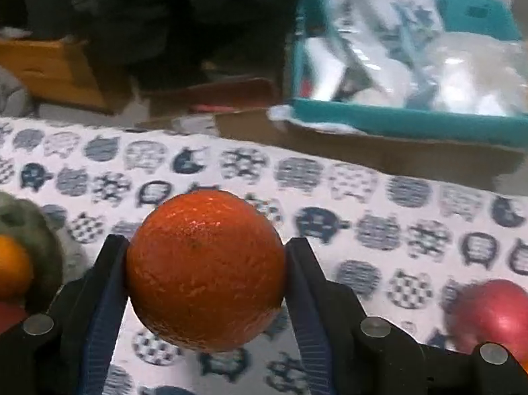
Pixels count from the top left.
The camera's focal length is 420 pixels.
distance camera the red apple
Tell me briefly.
Somewhere near 22.3 cm.

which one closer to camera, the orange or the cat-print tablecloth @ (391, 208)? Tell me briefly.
The orange, it seems.

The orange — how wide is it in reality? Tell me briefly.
Around 4.2 cm, I'd say.

